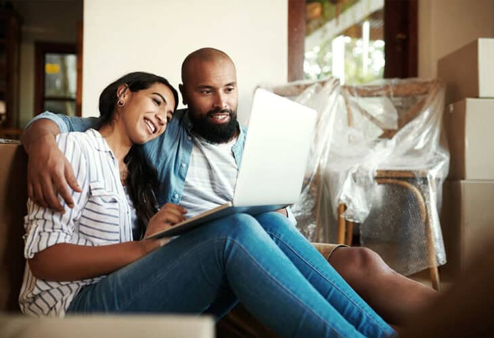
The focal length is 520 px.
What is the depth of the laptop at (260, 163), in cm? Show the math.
Edge pixels: (265, 89), (158, 238)
True size ≈ 32.9 cm
Size in the image = √((265 − 158)² + (238 − 89)²) = 183 px
Distance from the camera = focal length × true size ÷ size in the image = 520 × 32.9 ÷ 183 = 93.5 cm
